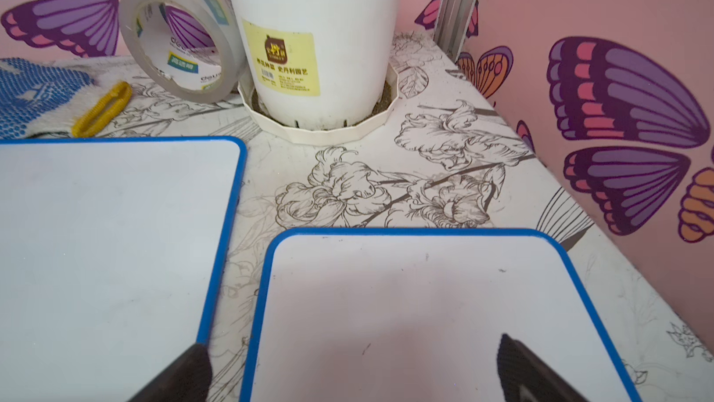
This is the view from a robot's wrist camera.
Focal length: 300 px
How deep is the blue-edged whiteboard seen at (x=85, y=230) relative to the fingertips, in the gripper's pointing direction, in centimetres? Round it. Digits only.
11
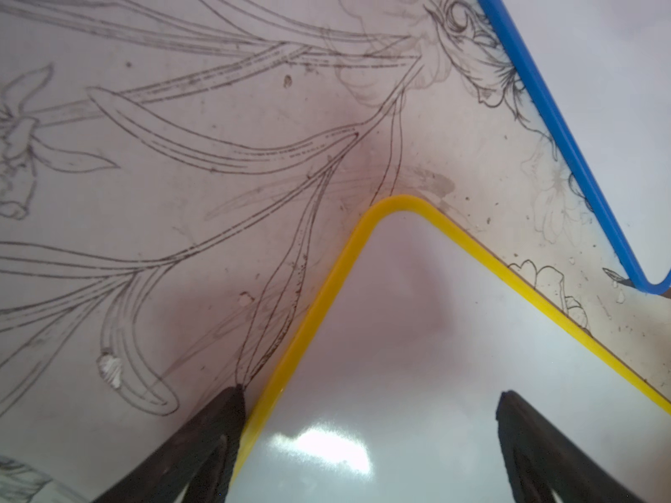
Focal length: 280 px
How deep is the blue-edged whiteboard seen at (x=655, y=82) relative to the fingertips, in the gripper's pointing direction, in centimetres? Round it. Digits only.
12
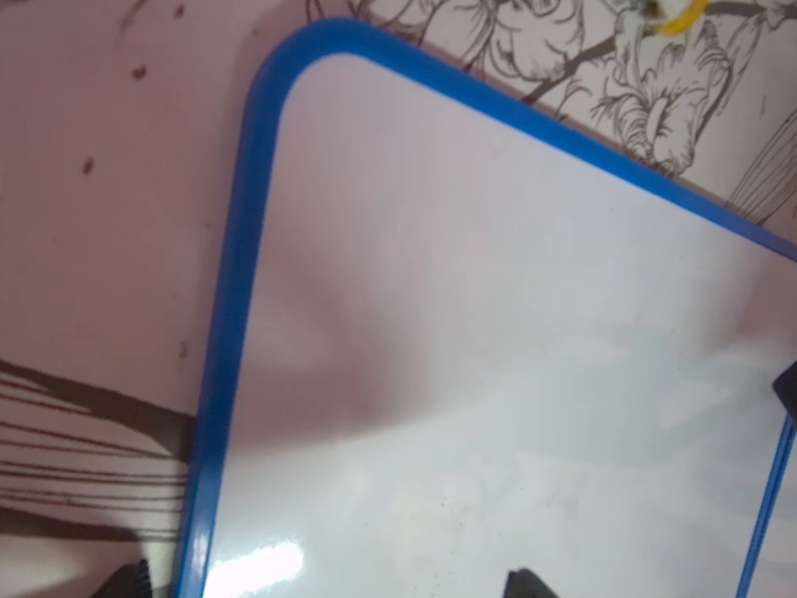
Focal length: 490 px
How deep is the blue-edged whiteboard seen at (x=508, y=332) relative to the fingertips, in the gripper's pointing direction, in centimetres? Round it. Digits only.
5
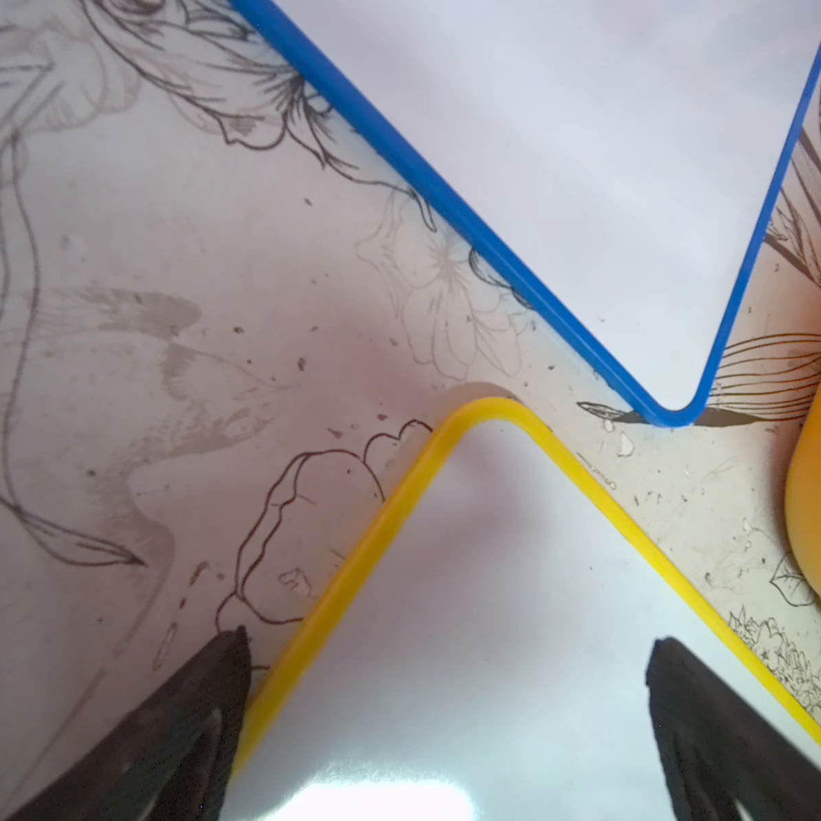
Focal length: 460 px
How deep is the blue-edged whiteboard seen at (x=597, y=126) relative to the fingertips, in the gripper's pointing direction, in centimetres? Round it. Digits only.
11
